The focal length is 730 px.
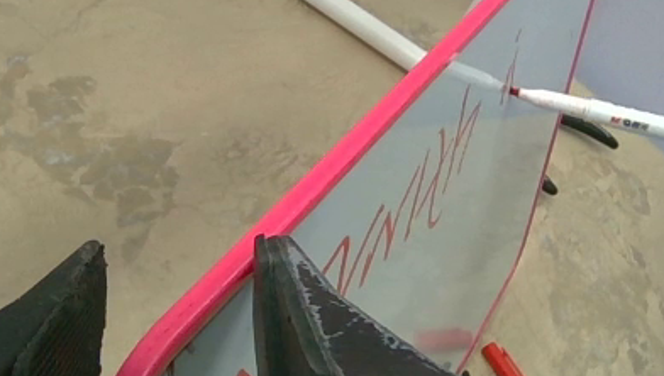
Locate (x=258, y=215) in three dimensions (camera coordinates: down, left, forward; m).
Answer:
(0.020, 0.056, 0.539)

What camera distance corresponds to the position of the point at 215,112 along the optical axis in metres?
0.587

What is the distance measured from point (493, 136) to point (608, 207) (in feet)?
1.413

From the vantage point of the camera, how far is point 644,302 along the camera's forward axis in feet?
2.142

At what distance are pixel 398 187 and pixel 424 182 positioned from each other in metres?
0.026

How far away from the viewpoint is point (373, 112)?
0.648ft

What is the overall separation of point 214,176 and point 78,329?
0.440 metres

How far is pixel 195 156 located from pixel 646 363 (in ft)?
1.256

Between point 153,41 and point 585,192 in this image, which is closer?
point 153,41

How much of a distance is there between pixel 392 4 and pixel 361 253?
0.622 m

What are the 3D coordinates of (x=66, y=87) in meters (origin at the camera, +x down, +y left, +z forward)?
(-0.078, 0.206, 0.541)

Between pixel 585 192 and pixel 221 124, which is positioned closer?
pixel 221 124

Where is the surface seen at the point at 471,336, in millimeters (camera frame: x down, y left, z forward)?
(95, -88, 496)

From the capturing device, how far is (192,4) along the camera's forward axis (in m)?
0.663

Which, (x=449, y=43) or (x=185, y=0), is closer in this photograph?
(x=449, y=43)

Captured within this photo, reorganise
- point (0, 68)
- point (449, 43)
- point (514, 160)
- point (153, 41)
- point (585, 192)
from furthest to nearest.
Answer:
point (585, 192), point (153, 41), point (0, 68), point (514, 160), point (449, 43)

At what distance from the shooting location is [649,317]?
0.645 meters

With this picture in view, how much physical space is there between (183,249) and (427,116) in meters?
0.301

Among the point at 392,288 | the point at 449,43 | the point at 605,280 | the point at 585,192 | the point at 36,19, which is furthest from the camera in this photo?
the point at 585,192

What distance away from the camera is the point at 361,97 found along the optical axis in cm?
67.5

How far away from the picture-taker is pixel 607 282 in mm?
651

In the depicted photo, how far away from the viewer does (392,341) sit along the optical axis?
99 mm

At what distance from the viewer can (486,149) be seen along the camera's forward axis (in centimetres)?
32.6
